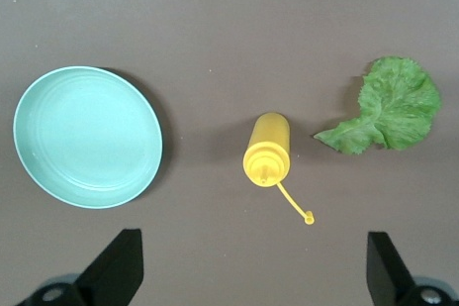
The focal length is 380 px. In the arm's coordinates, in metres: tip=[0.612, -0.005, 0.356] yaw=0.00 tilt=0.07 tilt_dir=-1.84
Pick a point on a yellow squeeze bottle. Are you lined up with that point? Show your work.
Yellow squeeze bottle: pixel (266, 157)
Where the gripper would land: (277, 95)
Gap right in the image ≈ -0.008 m
Gap up in the image ≈ -0.035 m
Image right, in the arm's axes = (cos(yaw), sin(yaw)) = (cos(0.00), sin(0.00)) = (1.000, 0.000)
Image up, in the arm's axes = (-sin(yaw), cos(yaw)) = (0.000, 1.000)
Move = gap right · image right + gap up · image up = -0.008 · (1.000, 0.000) + (-0.035) · (0.000, 1.000) = (-0.008, -0.035) m
Target = tip + move = (0.612, -0.005) + (-0.008, -0.035) = (0.604, -0.040) m
Length of the move = √((-0.008)² + (-0.035)²) = 0.036 m
Lined up (within 0.02 m)? 0.036 ≥ 0.02, so no
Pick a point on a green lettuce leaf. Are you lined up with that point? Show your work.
Green lettuce leaf: pixel (398, 99)
Where the gripper would land: (277, 95)
Gap right in the image ≈ 0.158 m
Gap up in the image ≈ -0.004 m
Image right, in the arm's axes = (cos(yaw), sin(yaw)) = (cos(0.00), sin(0.00)) = (1.000, 0.000)
Image up, in the arm's axes = (-sin(yaw), cos(yaw)) = (0.000, 1.000)
Move = gap right · image right + gap up · image up = 0.158 · (1.000, 0.000) + (-0.004) · (0.000, 1.000) = (0.158, -0.004) m
Target = tip + move = (0.612, -0.005) + (0.158, -0.004) = (0.770, -0.009) m
Length of the move = √(0.158² + (-0.004)²) = 0.158 m
Lined up (within 0.02 m)? 0.158 ≥ 0.02, so no
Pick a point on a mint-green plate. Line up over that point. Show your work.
Mint-green plate: pixel (86, 131)
Where the gripper would land: (277, 95)
Gap right in the image ≈ -0.263 m
Gap up in the image ≈ -0.047 m
Image right, in the arm's axes = (cos(yaw), sin(yaw)) = (cos(0.00), sin(0.00)) = (1.000, 0.000)
Image up, in the arm's axes = (-sin(yaw), cos(yaw)) = (0.000, 1.000)
Move = gap right · image right + gap up · image up = -0.263 · (1.000, 0.000) + (-0.047) · (0.000, 1.000) = (-0.263, -0.047) m
Target = tip + move = (0.612, -0.005) + (-0.263, -0.047) = (0.349, -0.052) m
Length of the move = √((-0.263)² + (-0.047)²) = 0.267 m
Lined up already (within 0.02 m)? 0.267 ≥ 0.02, so no
